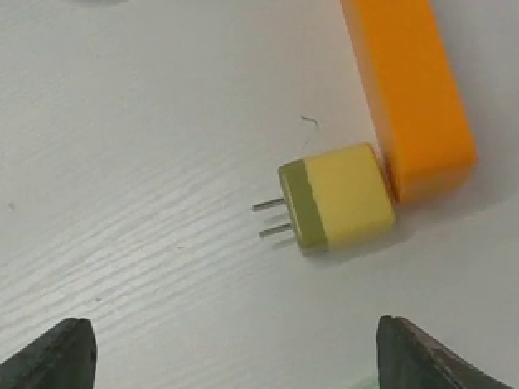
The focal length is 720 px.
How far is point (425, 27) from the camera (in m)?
0.306
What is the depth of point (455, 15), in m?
0.356
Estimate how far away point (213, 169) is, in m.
0.359
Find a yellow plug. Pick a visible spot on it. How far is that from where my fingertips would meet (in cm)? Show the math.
Where the fingertips would meet: at (232, 329), depth ≈ 15.0 cm
Yellow plug: at (334, 197), depth ≈ 31.8 cm
Forward = object depth - fingertip depth = 31.8 - 15.0 = 16.8 cm
Right of the fingertips ≈ 4.3 cm
Down from the fingertips ≈ -3.9 cm
Distance = √(forward² + right² + down²) = √(16.8² + 4.3² + (-3.9)²) = 17.8 cm
